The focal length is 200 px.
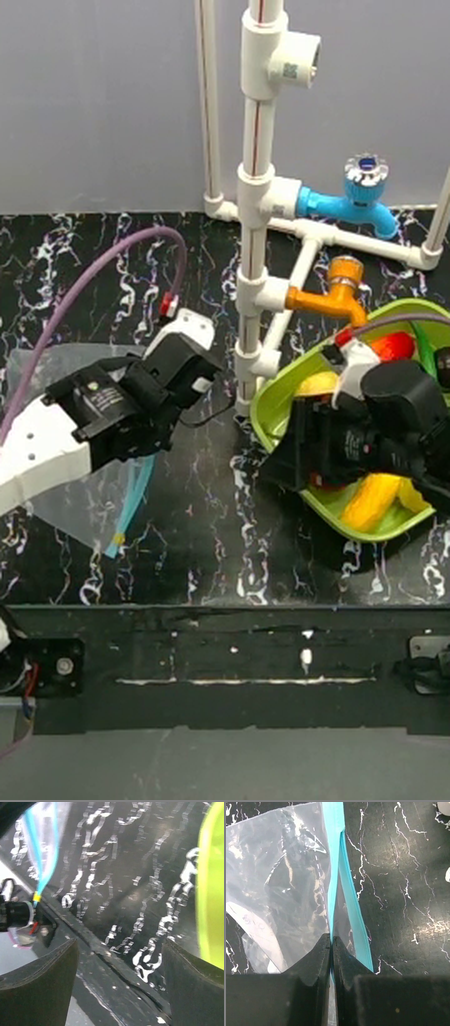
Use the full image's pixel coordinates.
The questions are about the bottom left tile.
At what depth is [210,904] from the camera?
200 millimetres

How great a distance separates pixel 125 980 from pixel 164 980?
0.075 metres

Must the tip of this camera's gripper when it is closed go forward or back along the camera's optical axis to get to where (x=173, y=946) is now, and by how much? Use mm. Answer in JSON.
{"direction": "back", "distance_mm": 27}

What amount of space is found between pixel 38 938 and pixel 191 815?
1.375 feet

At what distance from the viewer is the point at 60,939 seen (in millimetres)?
457

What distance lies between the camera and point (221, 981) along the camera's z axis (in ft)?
0.228

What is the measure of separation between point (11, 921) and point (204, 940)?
1.331 ft

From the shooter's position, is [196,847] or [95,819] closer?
[196,847]

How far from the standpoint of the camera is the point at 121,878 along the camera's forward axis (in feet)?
1.148

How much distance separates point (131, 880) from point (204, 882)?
15.7 cm

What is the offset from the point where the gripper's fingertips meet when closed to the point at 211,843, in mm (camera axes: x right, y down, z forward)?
(93, -90, 45)

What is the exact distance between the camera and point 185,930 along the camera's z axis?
0.284 m

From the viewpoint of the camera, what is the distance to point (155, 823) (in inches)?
12.15

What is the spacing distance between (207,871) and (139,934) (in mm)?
165

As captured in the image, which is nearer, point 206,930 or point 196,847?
point 206,930

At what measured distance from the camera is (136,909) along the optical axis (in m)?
0.333

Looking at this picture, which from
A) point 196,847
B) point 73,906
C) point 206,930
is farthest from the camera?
point 73,906

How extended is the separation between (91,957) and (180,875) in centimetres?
23.0

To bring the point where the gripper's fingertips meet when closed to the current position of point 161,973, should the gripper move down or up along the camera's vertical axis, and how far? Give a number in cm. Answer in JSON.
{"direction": "down", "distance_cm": 7.2}

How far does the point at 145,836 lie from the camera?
0.320 m

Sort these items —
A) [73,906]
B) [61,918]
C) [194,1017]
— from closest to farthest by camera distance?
[194,1017], [73,906], [61,918]

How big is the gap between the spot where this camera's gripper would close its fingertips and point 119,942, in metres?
0.209

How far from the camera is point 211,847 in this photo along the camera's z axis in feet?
0.643

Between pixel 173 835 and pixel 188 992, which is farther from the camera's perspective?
pixel 173 835

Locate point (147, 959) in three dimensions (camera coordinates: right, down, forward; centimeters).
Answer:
(5.7, 7.3, 32.2)

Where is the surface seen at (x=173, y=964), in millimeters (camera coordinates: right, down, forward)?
(35, 29, 113)

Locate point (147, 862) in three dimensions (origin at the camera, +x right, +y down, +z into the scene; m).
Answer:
(0.057, -0.082, 0.319)
